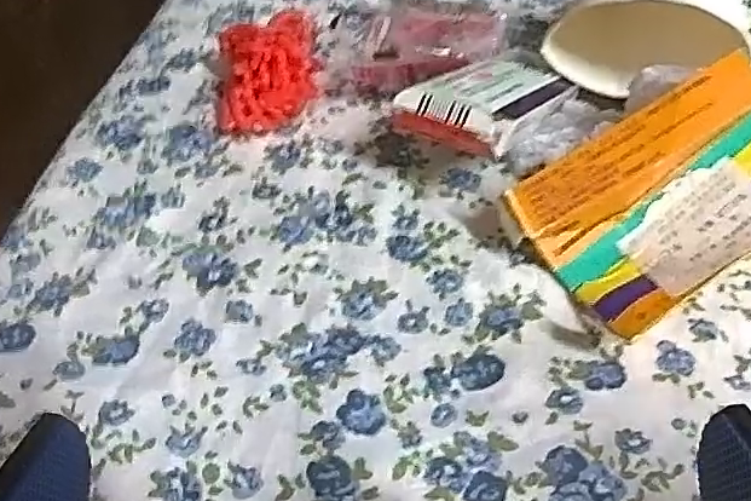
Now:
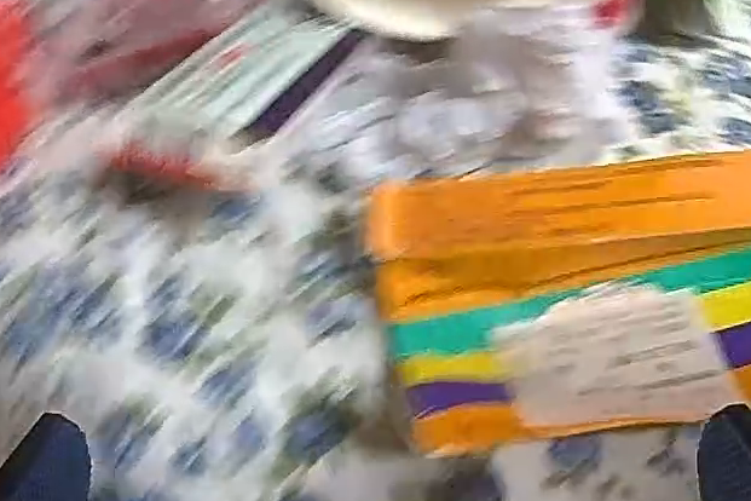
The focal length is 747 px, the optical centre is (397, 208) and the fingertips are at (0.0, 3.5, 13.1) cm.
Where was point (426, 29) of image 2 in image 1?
[610, 88]
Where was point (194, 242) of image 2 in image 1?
[429, 196]
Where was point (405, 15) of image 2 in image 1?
[598, 77]
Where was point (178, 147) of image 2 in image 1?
[449, 114]
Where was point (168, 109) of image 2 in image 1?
[439, 95]
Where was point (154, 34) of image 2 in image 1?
[421, 55]
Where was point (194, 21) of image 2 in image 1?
[449, 55]
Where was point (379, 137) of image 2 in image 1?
[566, 151]
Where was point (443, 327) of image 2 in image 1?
[589, 256]
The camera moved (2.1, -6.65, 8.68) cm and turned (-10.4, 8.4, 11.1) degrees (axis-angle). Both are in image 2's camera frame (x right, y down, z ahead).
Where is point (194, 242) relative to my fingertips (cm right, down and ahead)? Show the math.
Same point in image 1: (429, 196)
Lens distortion: small
Corrected for the turn = (429, 196) rotated by (10.4, -8.4, -11.1) degrees = (303, 63)
Disparity in y = 63 - 242 = -179 px
Pixels from centre = 63 - 208 = -145 px
Depth = (focal length * move down - pixels from centre * move ahead) / disparity = (747 * (-6.65) - (-145) * 8.68) / (-179) = (-4967.55 - (-1258.6)) / (-179) = -3708.95 / (-179) = 20.7 cm
Right of the camera: about -5.8 cm
Down from the camera: about 1.0 cm
Offset = (right, down, depth) - fingertips = (-5.8, 1.0, 20.7) - (0.0, 3.5, 13.1) = (-5.8, -2.5, 7.6) cm
Would closing now pinch that exact spot? no
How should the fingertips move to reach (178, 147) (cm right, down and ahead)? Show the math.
Same point in image 1: (449, 114)
Lens distortion: small
Corrected for the turn = (449, 114) rotated by (10.4, -8.4, -11.1) degrees = (306, -26)
Disparity in y = -26 - 147 = -173 px
Pixels from centre = -26 - 208 = -234 px
Depth = (focal length * move down - pixels from centre * move ahead) / disparity = (747 * (-6.65) - (-234) * 8.68) / (-173) = (-4967.55 - (-2031.12)) / (-173) = -2936.43 / (-173) = 17.0 cm
Right of the camera: about -5.2 cm
Down from the camera: about -1.4 cm
Offset = (right, down, depth) - fingertips = (-5.2, -1.4, 17.0) - (0.0, 3.5, 13.1) = (-5.2, -4.9, 3.9) cm
Would closing now pinch that exact spot? no
